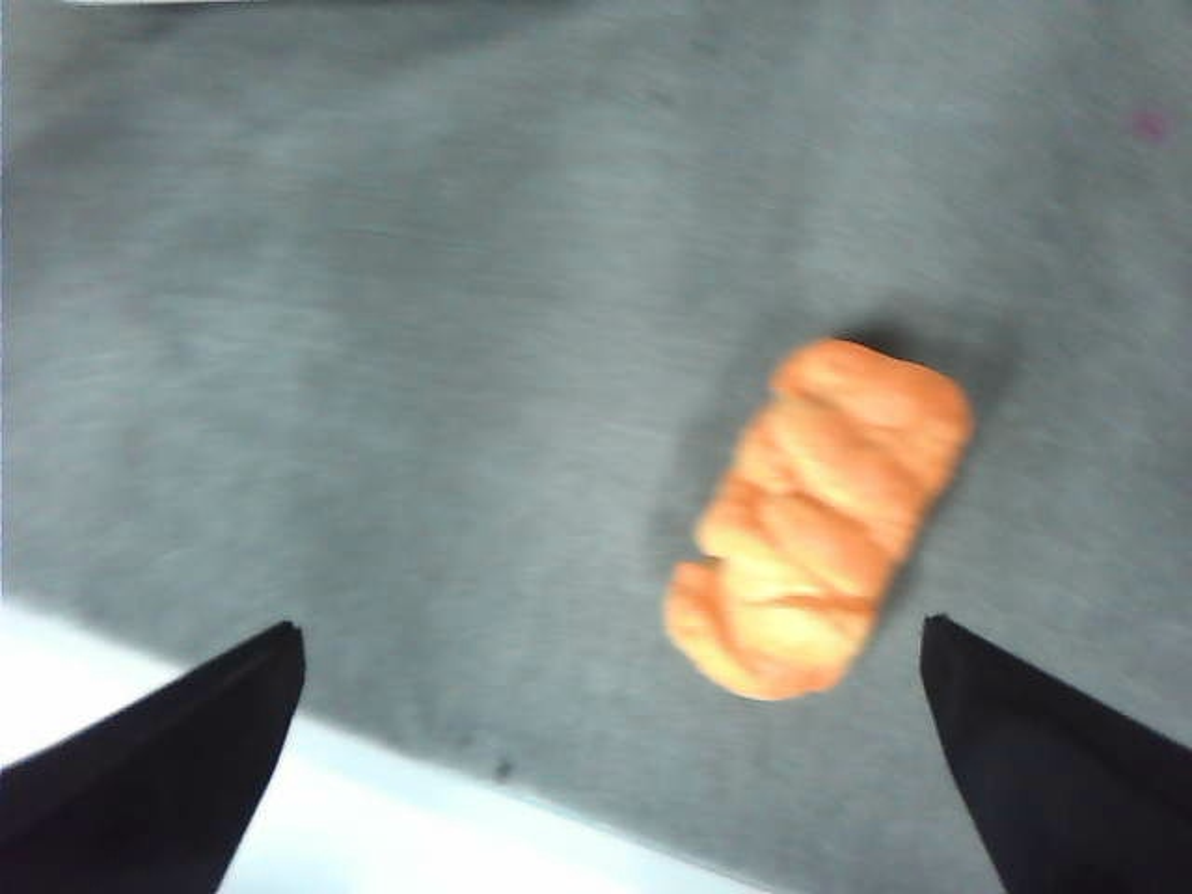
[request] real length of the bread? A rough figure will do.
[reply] Roughly 11cm at its longest.
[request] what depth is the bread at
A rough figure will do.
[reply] It's roughly 23cm from the lens.
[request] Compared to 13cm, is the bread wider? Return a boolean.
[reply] false
